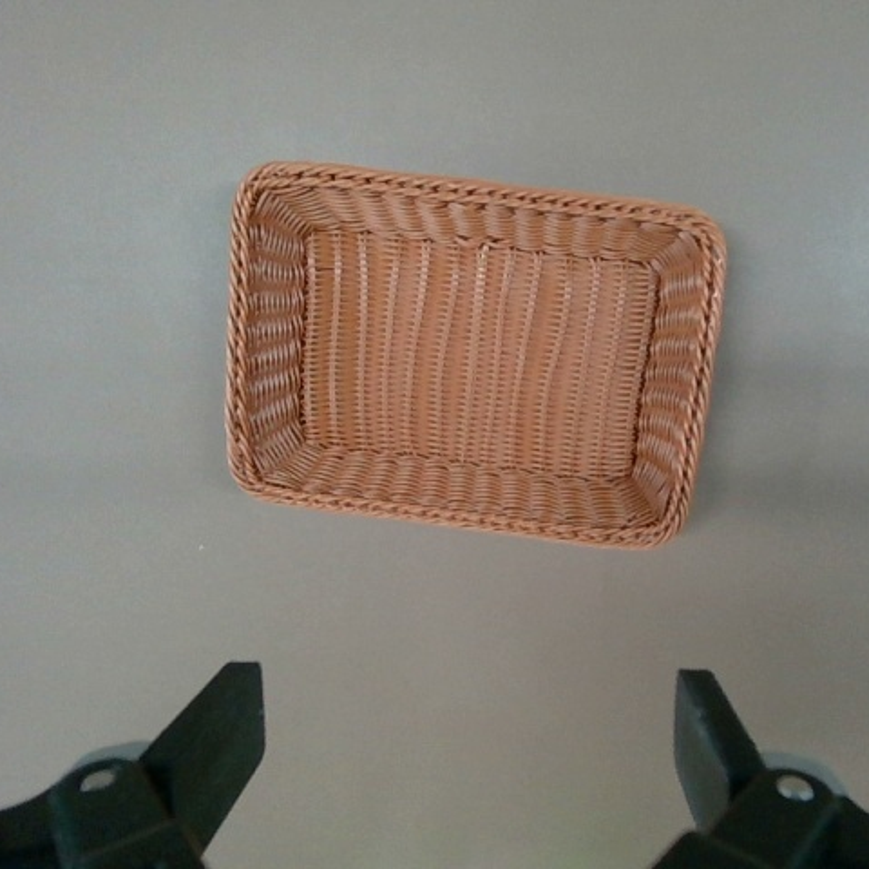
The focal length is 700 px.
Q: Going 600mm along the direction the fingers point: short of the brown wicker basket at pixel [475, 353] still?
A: no
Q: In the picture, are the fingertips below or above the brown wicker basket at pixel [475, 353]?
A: below
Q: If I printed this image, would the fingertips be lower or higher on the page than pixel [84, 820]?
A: higher
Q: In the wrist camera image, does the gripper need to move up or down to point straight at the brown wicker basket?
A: up
